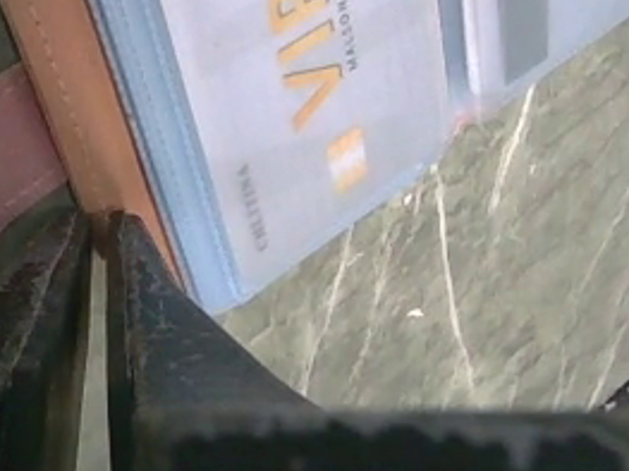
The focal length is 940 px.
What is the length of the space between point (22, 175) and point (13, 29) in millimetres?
23

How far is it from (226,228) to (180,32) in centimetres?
3.7

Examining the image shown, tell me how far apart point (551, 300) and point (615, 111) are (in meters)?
0.054

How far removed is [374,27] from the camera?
16.2 cm

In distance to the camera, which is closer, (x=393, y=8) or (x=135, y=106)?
(x=135, y=106)

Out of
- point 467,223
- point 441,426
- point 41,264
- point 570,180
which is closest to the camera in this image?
point 441,426

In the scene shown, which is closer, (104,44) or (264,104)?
(104,44)

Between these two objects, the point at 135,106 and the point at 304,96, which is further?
the point at 304,96

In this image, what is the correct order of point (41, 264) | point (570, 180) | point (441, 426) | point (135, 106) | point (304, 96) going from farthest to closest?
point (570, 180) → point (304, 96) → point (135, 106) → point (41, 264) → point (441, 426)

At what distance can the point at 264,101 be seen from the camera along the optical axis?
0.497ft

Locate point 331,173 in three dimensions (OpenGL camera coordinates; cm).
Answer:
(0.3, 1.1, -17.0)

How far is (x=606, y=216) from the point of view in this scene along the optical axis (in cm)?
27.6

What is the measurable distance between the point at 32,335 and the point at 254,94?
0.069m

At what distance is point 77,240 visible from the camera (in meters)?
0.131

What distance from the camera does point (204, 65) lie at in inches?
5.52

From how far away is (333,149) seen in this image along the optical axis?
168 mm

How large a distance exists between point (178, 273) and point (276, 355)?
0.047 meters

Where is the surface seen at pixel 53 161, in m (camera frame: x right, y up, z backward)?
(-0.040, 0.011, -0.139)

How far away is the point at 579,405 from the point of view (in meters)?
0.312

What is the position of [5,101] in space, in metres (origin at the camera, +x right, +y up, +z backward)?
(-0.044, 0.019, -0.129)

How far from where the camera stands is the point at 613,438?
0.037 m

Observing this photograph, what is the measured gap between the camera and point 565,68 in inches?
9.13

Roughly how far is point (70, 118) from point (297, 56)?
40 mm
